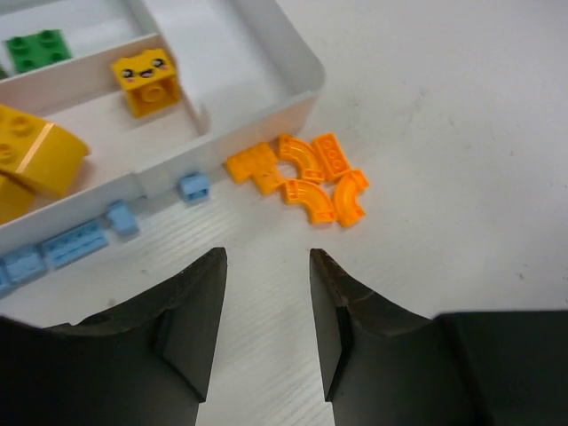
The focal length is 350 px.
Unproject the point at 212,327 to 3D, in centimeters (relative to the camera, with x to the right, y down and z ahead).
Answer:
(-2.5, 3.7, 11.7)

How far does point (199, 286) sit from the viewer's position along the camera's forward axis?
0.100 meters

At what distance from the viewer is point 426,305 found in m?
0.241

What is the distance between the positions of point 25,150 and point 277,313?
0.163 meters

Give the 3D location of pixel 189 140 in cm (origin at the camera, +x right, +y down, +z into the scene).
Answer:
(-6.4, -5.2, 23.1)

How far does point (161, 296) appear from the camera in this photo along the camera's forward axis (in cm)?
9.1

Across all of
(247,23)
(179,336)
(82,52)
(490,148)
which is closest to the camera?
(179,336)

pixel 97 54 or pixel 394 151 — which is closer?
pixel 97 54

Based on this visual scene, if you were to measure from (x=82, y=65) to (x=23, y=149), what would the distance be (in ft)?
0.213

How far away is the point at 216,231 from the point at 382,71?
194 mm

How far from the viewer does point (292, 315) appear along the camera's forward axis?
220mm

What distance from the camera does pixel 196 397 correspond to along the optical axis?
0.316ft

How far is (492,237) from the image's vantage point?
269 mm

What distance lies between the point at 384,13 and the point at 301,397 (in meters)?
0.319

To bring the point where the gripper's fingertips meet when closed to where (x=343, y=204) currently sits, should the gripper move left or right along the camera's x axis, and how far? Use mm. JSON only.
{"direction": "right", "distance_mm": 46}

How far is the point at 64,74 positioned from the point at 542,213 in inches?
14.32

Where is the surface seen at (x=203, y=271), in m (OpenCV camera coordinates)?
(-0.027, 0.017, 0.113)

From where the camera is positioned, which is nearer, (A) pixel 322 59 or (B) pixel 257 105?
(B) pixel 257 105

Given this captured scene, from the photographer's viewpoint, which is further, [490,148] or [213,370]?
[490,148]

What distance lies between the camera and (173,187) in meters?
0.225

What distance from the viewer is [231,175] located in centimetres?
23.6

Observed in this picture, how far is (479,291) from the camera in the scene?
0.831 feet

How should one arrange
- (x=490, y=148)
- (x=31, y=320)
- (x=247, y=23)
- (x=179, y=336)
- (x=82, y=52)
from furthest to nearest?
(x=490, y=148) > (x=247, y=23) > (x=82, y=52) > (x=31, y=320) > (x=179, y=336)

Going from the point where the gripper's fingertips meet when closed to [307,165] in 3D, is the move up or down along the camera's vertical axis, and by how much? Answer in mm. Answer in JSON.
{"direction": "up", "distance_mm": 53}

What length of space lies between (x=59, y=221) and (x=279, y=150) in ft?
0.459

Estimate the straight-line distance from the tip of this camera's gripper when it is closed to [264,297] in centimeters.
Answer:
7.8

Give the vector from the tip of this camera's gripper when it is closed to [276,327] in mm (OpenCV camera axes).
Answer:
(0, 52, 66)
